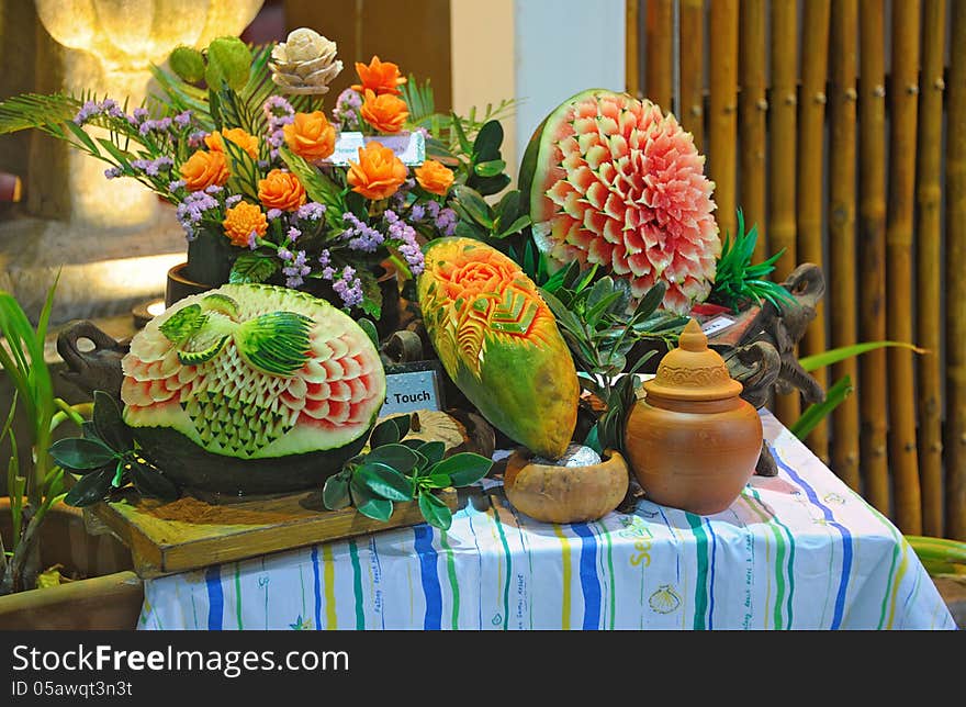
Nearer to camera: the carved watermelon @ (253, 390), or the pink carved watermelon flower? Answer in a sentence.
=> The carved watermelon is nearer.
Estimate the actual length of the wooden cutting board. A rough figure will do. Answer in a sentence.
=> I make the wooden cutting board about 1 foot.
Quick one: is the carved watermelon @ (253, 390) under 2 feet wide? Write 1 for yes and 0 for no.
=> 1
